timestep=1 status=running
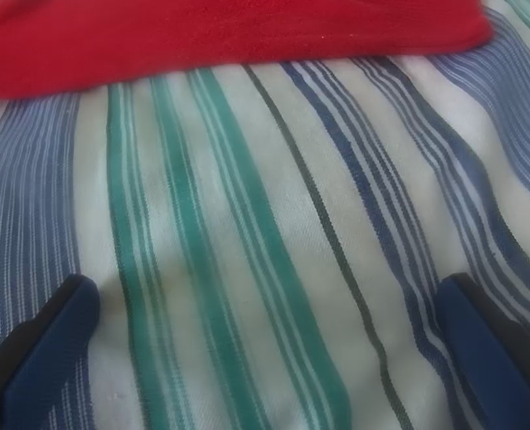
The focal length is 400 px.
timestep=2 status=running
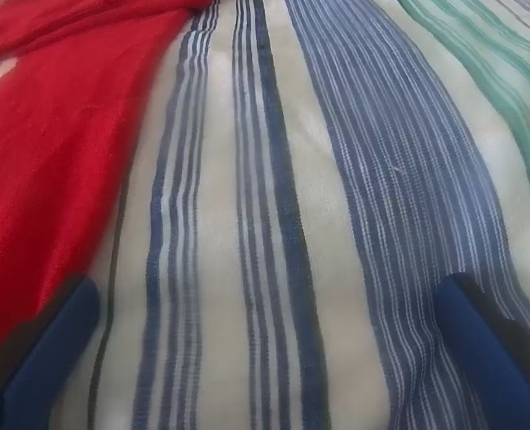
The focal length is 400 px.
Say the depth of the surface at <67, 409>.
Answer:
0.080m.
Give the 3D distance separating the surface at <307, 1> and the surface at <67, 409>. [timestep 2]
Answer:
0.235m.
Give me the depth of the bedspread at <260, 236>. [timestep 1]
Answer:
0.113m.
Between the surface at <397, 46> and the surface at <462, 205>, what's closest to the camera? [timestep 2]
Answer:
The surface at <462, 205>.
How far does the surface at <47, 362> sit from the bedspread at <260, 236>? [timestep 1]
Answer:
0.066m.
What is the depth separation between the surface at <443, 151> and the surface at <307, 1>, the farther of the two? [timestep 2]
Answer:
0.095m.
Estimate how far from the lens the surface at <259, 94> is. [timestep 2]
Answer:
0.151m.
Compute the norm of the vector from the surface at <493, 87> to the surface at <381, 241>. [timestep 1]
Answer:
0.089m.
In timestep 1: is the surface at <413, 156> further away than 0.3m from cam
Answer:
No.
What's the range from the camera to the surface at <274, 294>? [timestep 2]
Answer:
0.094m.
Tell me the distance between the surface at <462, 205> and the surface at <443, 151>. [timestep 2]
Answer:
0.024m.
